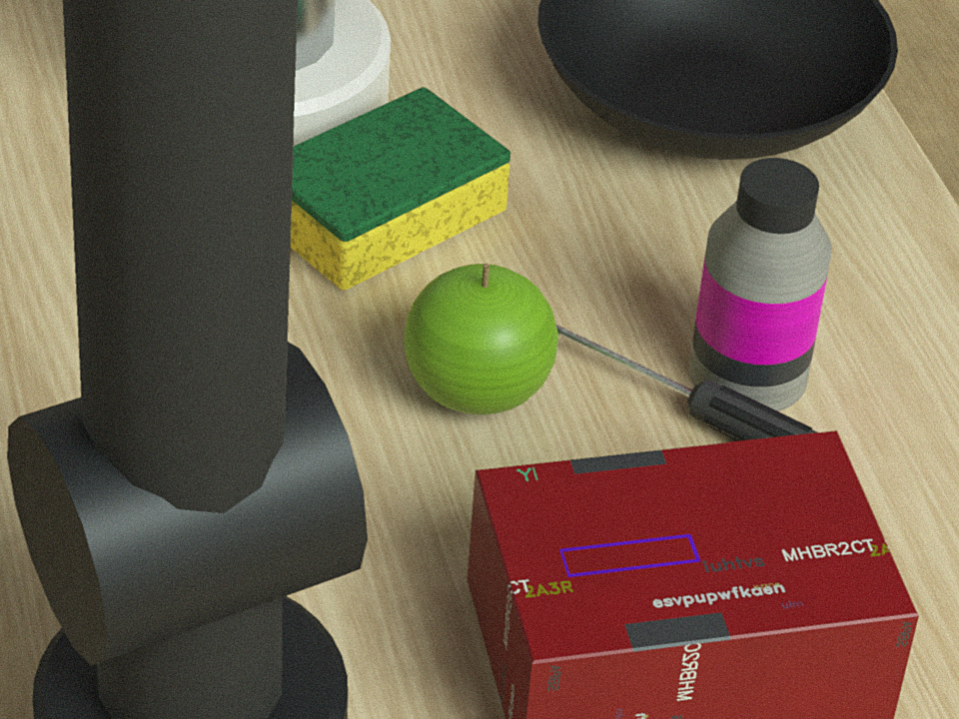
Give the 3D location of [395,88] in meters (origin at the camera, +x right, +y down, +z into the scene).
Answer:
(-0.038, -0.122, 1.196)

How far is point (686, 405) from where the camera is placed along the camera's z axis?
105.1 centimetres

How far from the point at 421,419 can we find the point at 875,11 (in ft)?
1.023

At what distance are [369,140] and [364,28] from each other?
0.254 ft

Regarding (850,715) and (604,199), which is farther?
(604,199)

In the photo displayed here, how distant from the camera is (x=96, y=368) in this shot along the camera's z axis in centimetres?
76.2

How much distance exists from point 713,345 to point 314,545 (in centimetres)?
27.2

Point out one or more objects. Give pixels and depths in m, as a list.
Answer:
- sponge [393,186]: 1.092 m
- bowl [721,68]: 1.214 m

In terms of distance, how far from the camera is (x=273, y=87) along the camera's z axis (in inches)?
27.33

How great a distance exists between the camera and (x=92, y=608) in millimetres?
795

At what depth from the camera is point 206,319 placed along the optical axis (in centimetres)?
73.6

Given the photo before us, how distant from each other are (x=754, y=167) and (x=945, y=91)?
4.197 feet

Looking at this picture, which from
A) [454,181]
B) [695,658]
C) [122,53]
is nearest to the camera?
[122,53]

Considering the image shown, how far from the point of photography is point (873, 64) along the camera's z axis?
1.180 m

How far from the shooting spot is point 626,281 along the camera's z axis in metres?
1.106

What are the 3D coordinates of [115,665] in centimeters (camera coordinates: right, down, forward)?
(-11.6, 9.8, 85.0)

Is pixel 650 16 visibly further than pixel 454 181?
Yes

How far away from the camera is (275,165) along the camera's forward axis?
0.715 metres
